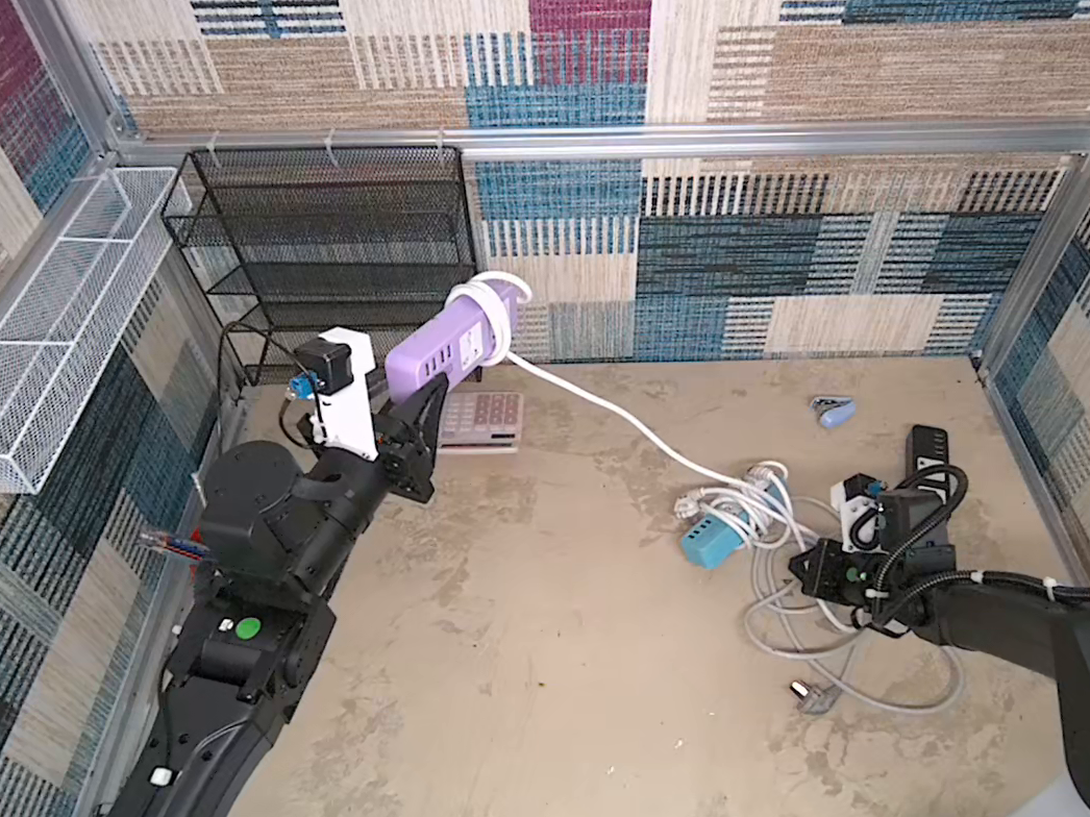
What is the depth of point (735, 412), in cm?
118.2
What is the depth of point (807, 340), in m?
1.25
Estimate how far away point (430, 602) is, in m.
0.98
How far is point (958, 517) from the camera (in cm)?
104.4
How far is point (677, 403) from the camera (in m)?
1.20
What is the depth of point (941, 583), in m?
0.69
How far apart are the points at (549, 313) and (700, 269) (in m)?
0.23
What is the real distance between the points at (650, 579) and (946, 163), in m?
0.66
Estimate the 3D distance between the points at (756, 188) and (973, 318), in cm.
43.5
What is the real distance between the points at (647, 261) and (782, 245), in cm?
19.0
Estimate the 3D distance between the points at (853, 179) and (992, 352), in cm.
40.1
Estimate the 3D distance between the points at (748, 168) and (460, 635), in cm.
69.3
